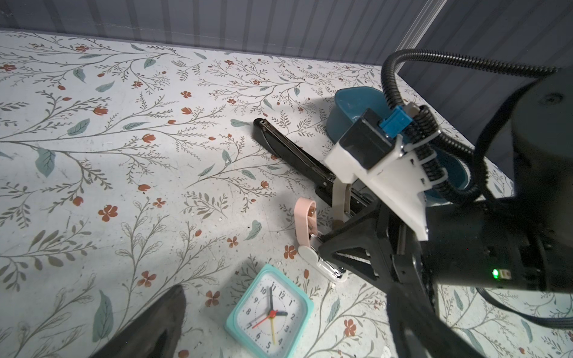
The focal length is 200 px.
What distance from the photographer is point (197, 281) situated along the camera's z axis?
20.1 cm

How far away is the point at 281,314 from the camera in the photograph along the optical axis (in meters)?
0.186

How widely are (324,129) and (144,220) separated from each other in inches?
12.82

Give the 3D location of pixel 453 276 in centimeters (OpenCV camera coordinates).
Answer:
(11.8, 6.4, 14.4)

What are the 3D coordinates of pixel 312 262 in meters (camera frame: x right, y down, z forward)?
(0.030, 0.091, 0.239)

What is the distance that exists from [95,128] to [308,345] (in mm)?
343

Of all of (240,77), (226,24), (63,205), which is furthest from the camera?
(226,24)

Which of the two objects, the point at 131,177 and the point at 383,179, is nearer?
the point at 383,179

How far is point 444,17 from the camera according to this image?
2.128 feet

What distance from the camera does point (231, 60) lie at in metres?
0.446

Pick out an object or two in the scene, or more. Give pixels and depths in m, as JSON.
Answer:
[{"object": "blue tray", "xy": [356, 97], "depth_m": 0.422}]

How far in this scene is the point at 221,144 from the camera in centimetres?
30.6

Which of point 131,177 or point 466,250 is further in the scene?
point 131,177

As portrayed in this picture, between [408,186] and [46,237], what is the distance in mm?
315

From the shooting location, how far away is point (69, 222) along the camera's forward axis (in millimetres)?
195

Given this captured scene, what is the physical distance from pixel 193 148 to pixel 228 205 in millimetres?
96

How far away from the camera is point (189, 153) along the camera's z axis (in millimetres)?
280

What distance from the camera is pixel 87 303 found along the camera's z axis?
16.8 cm
